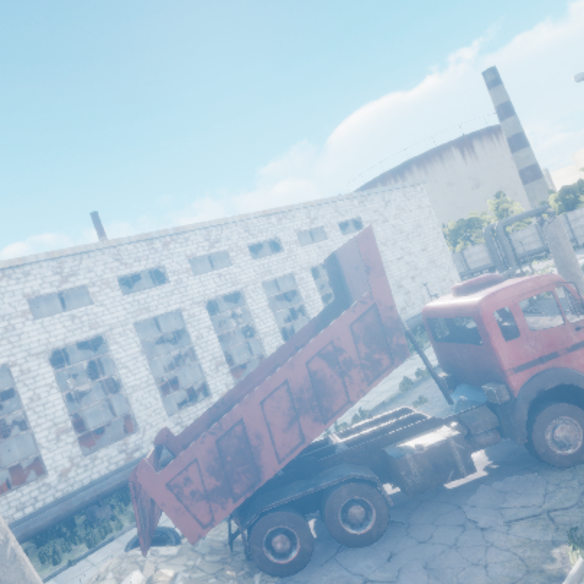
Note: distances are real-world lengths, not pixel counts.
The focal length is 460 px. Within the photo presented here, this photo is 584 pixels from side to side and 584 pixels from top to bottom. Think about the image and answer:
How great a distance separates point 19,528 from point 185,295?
45.9 ft

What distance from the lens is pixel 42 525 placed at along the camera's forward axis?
1409 centimetres

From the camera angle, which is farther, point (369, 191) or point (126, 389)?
point (369, 191)

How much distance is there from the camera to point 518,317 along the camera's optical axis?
969 centimetres

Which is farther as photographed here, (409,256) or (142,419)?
(409,256)

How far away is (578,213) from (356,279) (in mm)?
50867

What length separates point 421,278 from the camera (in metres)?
40.4

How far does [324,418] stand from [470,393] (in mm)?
3902

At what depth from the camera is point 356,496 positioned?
906 centimetres

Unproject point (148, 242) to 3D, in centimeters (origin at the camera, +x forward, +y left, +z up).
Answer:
(2455, 794, 268)

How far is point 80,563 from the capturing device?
497 inches

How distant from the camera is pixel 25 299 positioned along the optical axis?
1961 cm

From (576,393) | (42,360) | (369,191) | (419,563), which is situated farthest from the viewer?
(369,191)

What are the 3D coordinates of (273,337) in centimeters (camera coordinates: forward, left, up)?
(2847, 126, -287)

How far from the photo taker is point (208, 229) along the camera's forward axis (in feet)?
90.1

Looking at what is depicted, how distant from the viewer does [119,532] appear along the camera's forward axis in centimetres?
1373

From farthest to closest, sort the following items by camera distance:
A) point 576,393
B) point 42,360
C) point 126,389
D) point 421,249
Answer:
point 421,249 > point 126,389 > point 42,360 > point 576,393

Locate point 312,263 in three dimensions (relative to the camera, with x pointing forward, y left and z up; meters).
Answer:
(32.48, -1.23, 1.85)

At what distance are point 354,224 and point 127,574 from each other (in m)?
33.0

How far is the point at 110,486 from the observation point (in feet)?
52.0

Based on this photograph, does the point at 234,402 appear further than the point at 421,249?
No

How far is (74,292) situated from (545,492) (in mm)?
30370

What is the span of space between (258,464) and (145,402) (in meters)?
15.1
